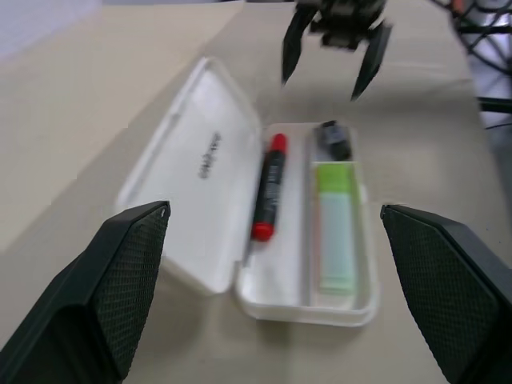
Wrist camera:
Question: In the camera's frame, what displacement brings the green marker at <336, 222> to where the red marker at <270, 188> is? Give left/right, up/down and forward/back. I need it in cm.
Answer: left 4.6, then up 2.4, then forward 3.0

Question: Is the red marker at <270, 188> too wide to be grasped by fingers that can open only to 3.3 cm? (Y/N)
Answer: N

